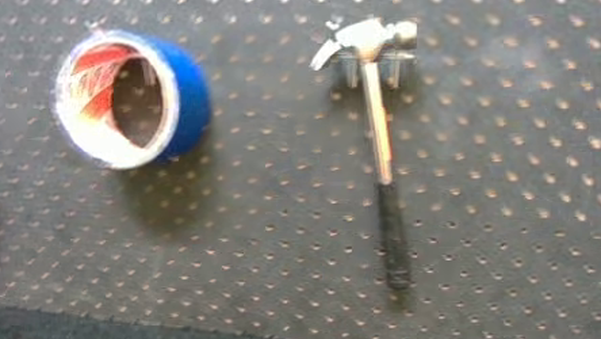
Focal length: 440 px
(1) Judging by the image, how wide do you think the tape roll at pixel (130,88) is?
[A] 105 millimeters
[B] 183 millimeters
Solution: A
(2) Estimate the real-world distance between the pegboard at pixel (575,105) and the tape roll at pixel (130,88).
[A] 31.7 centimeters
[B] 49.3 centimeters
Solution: A
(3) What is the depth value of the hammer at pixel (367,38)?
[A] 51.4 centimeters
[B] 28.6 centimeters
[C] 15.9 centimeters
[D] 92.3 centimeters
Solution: B
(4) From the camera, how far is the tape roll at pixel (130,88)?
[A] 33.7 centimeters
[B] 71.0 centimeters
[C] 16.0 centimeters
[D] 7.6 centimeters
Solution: A
